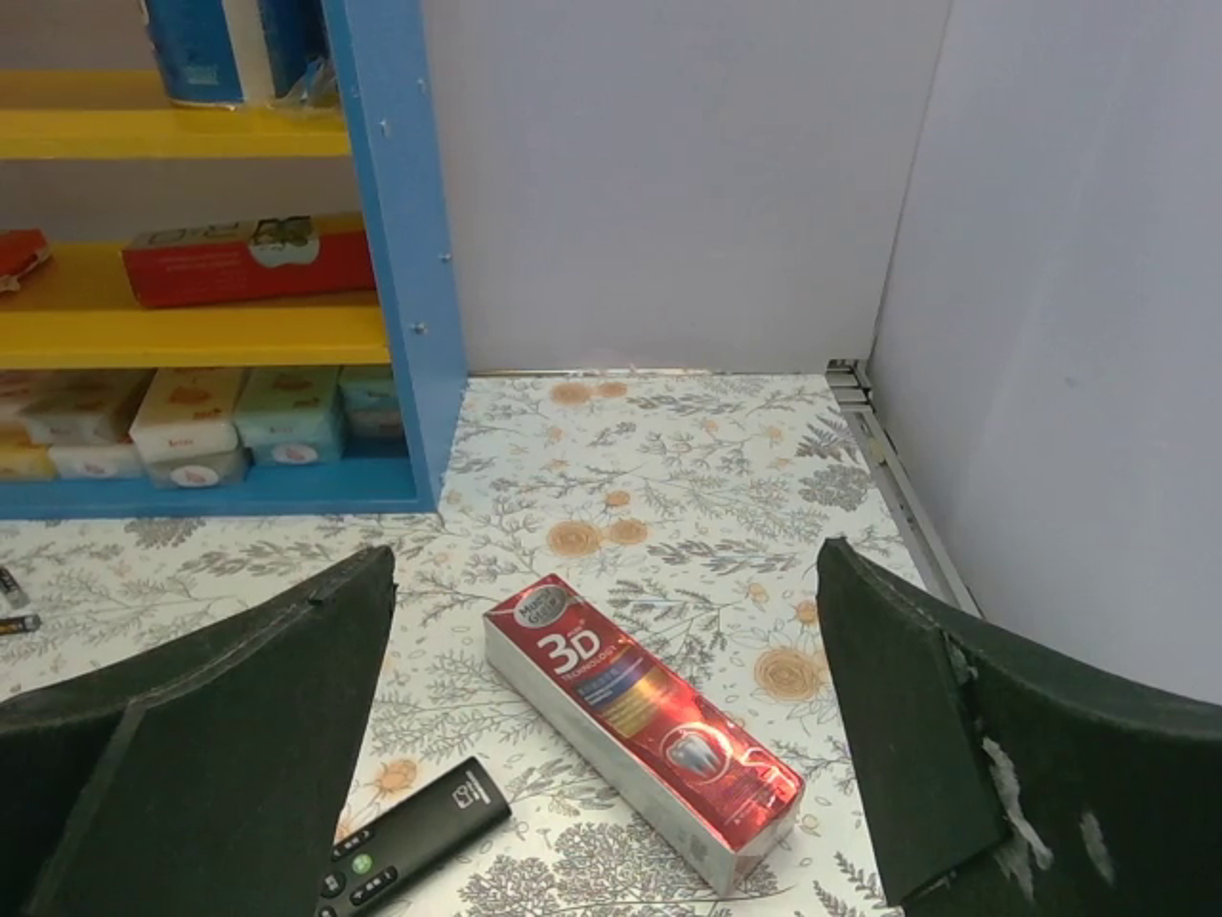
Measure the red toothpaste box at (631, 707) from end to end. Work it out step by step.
Real size ~ 19.8 cm
Opposite edges: (517, 593), (772, 848)
Size in pixels = sqrt((772 - 517)**2 + (848 - 593)**2) = 361 px
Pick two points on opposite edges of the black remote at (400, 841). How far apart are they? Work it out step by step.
Real size ~ 3.6 cm
Opposite edges: (382, 814), (422, 874)
Size in pixels = sqrt((422 - 382)**2 + (874 - 814)**2) = 72 px
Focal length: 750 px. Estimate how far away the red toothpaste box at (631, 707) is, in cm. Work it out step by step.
Depth = focal length * real size / size in pixels = 750 * 19.8 / 361 = 41.1 cm
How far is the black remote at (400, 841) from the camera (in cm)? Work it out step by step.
Depth = focal length * real size / size in pixels = 750 * 3.6 / 72 = 37.5 cm
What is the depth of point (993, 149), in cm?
52.6
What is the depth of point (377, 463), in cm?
60.4
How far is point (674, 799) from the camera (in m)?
0.350
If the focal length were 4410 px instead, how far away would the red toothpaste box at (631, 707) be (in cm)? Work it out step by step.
Depth = focal length * real size / size in pixels = 4410 * 19.8 / 361 = 241.9 cm
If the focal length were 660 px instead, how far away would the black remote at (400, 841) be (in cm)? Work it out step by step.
Depth = focal length * real size / size in pixels = 660 * 3.6 / 72 = 33.0 cm
